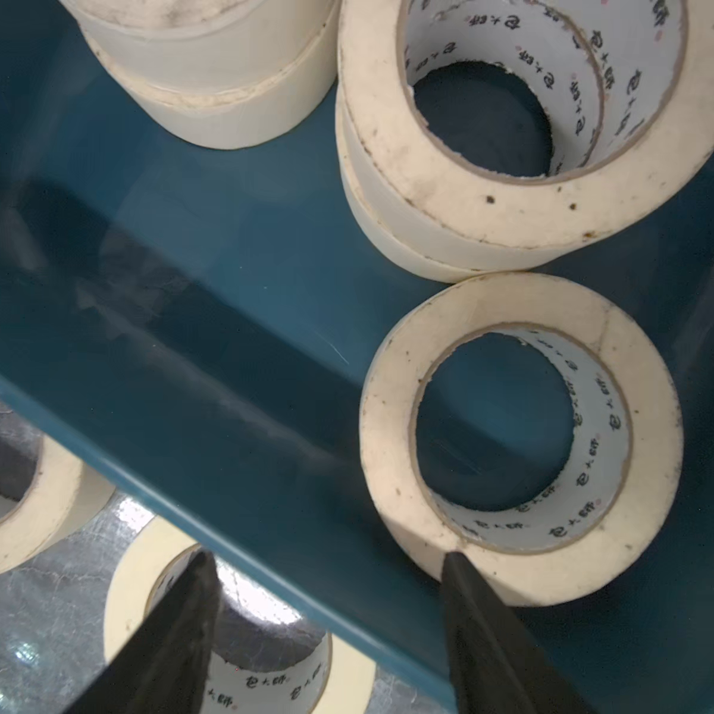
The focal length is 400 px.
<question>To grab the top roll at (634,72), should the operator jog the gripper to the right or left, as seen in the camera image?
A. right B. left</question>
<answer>A</answer>
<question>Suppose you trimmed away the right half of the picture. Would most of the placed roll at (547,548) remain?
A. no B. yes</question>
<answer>A</answer>
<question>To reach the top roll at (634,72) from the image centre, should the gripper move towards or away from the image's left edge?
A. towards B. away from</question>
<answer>B</answer>
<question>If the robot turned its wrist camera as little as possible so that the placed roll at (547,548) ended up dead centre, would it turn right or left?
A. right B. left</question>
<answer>A</answer>
